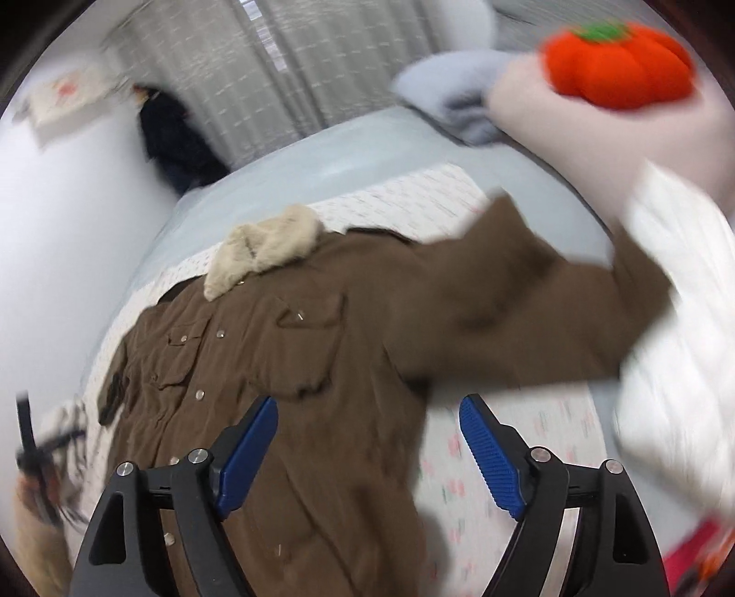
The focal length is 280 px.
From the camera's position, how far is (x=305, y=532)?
0.617ft

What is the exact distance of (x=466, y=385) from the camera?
25.8 centimetres

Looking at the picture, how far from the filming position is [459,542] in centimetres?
17.7

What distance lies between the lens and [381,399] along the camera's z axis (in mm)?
248

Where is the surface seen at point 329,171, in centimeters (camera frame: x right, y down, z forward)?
(-11.5, -44.1, 75.1)

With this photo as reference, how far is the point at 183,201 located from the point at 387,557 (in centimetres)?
187.4

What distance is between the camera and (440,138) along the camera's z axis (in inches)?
26.94

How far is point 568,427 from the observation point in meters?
0.197

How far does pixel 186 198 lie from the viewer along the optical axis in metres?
1.375

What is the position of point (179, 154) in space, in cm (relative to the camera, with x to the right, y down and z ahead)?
(-159.3, -140.7, 169.7)

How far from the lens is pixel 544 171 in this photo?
44.3 centimetres

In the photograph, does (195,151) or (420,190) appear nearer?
(420,190)

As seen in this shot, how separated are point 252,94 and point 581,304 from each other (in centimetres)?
254.8

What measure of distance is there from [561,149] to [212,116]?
2578mm

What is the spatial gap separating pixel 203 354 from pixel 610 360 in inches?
21.33

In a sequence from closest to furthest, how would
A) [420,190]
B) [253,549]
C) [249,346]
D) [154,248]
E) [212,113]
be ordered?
[253,549] → [249,346] → [420,190] → [154,248] → [212,113]

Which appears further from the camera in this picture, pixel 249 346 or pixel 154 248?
pixel 154 248
